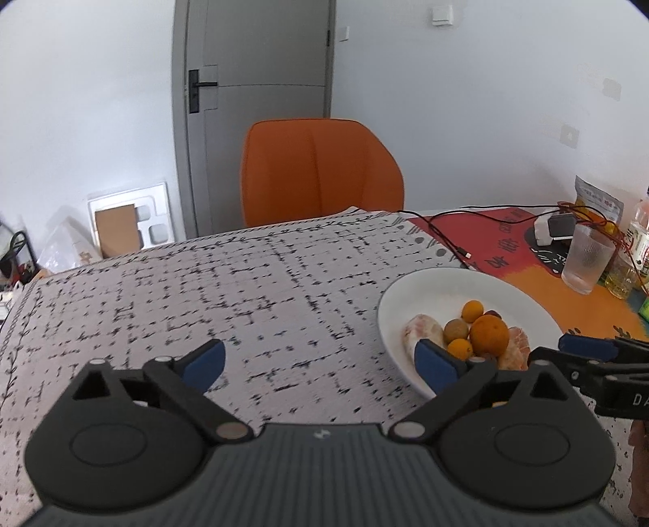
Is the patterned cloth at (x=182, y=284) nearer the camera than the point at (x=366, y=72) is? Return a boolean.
true

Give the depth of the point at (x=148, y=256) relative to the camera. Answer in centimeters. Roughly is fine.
Approximately 40 centimeters.

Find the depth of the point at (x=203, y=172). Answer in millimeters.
1477 millimeters from the camera.

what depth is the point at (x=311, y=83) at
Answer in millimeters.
Approximately 1479 millimeters.

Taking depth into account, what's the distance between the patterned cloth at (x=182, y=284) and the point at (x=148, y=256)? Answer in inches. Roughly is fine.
Around 4 inches, point to point.

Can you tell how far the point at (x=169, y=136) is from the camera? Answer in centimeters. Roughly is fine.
Its depth is about 130 centimeters.

